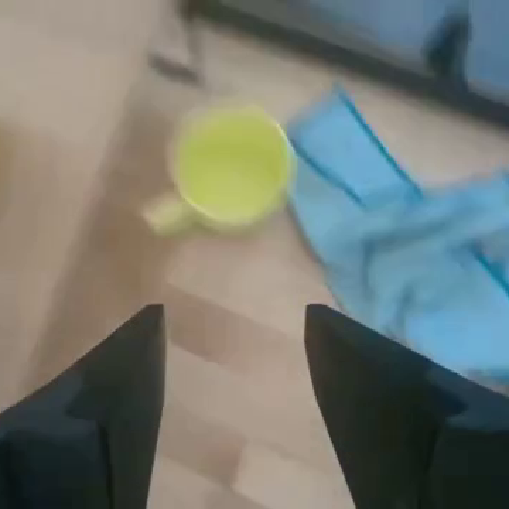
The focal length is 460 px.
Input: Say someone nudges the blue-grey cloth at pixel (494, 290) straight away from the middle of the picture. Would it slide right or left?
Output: right
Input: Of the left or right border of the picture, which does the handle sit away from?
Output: right
